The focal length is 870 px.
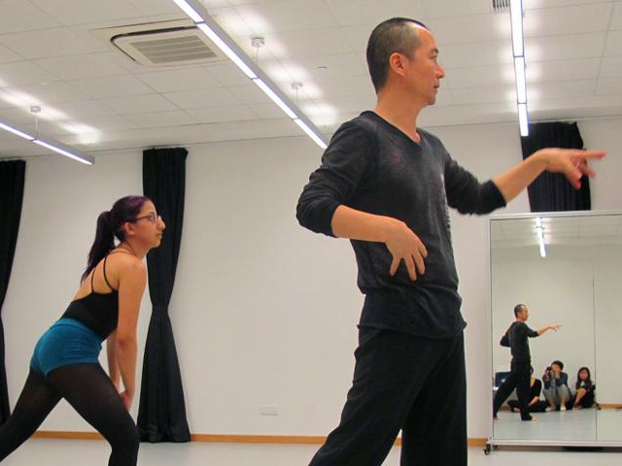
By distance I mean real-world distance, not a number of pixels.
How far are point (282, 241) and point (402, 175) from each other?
7720 mm

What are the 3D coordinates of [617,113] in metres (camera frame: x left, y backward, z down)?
(-2.99, -8.56, -1.17)

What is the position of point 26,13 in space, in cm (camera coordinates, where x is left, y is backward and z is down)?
(201, -613, -156)

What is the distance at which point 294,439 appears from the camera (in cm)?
907

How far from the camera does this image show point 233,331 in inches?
373

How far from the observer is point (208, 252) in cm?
963

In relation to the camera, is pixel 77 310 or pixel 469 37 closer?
pixel 77 310

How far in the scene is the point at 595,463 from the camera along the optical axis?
7.12 m

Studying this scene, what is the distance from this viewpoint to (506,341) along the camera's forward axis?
8.27 metres

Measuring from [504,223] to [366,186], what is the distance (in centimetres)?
692

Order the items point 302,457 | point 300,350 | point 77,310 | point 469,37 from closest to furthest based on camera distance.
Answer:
point 77,310 → point 469,37 → point 302,457 → point 300,350

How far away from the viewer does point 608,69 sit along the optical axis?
7453 mm

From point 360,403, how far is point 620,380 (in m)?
6.90

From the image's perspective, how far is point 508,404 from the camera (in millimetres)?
8206

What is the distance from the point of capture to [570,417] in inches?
314

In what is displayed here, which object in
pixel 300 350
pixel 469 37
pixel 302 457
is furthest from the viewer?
pixel 300 350

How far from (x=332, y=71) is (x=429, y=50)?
5.67 meters

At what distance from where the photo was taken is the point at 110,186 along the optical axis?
1006cm

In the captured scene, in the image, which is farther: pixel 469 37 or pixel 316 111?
pixel 316 111

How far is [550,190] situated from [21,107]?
17.3 ft

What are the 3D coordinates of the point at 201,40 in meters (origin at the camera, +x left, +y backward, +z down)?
(0.83, -6.56, -1.46)

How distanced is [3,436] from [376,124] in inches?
77.1
